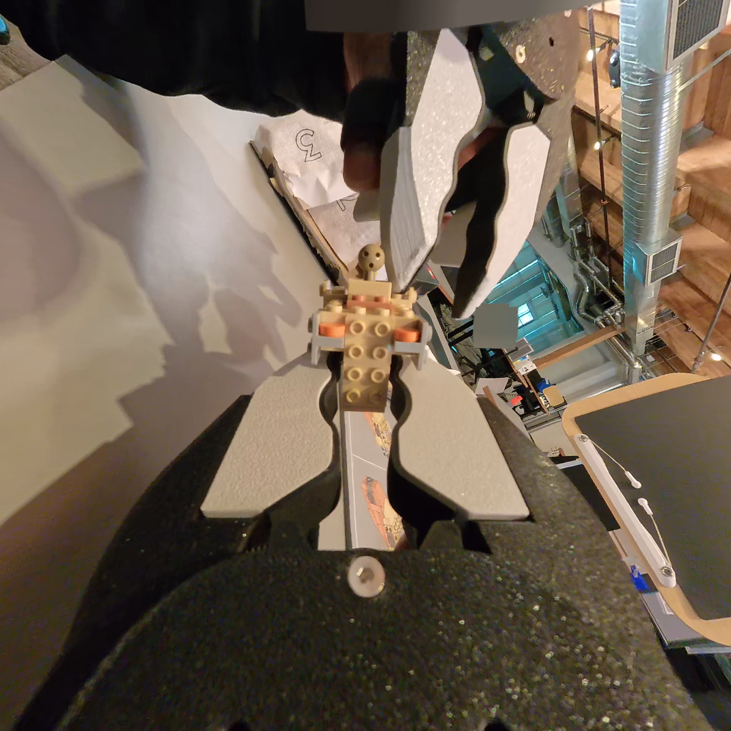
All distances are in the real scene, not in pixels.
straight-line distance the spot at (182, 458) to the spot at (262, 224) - 12.3 in
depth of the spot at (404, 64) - 4.1 in
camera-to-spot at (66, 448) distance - 4.6 in
